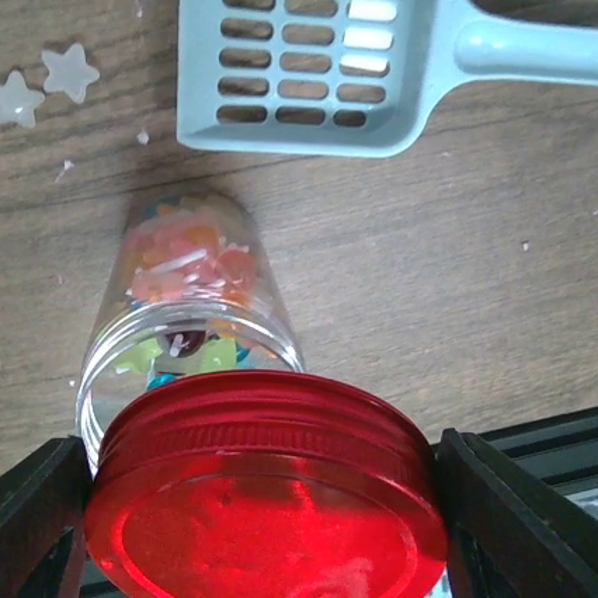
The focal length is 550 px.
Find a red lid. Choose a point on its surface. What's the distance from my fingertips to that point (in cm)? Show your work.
Where the fingertips would meet: at (264, 466), depth ≈ 9.5 cm
Red lid: at (250, 484), depth ≈ 7.7 cm
Ahead = object depth - fingertip depth = 7.7 - 9.5 = -1.8 cm
Right of the fingertips ≈ -0.2 cm
Down from the fingertips ≈ -0.4 cm
Straight-line distance = √(ahead² + right² + down²) = √((-1.8)² + (-0.2)² + (-0.4)²) = 1.9 cm
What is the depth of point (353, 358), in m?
0.284
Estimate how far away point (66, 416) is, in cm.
27.8
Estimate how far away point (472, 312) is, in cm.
28.2
